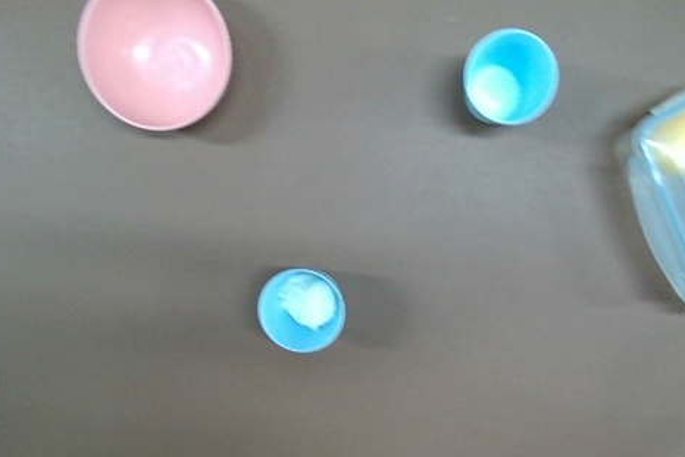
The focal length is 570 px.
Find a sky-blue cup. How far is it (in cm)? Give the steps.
Location: (512, 72)
Edge pixels: (511, 28), (511, 124)
Span in pixels = 124 − 28 = 96 px
Real span ≈ 8.5 cm
Distance from the camera = focal length × real span ÷ span in pixels = 570 × 8.5 ÷ 96 = 50.5 cm
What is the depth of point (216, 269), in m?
0.590
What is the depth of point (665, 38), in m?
0.545
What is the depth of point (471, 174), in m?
0.571
